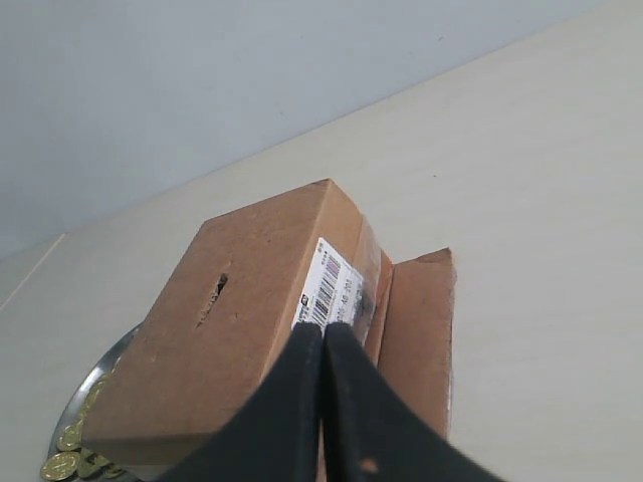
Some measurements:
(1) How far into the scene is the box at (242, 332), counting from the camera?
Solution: Estimated at 0.278 m.
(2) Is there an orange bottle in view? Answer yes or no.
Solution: no
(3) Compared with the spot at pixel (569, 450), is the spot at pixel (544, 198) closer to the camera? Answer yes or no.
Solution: no
